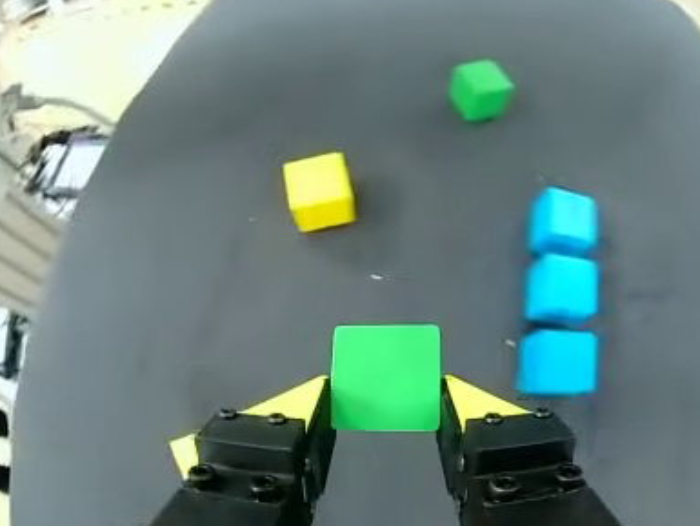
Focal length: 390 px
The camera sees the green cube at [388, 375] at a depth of 10.0 centimeters.
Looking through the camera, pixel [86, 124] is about 138.5 centimeters away.
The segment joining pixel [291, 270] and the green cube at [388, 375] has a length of 12.8 centimeters.
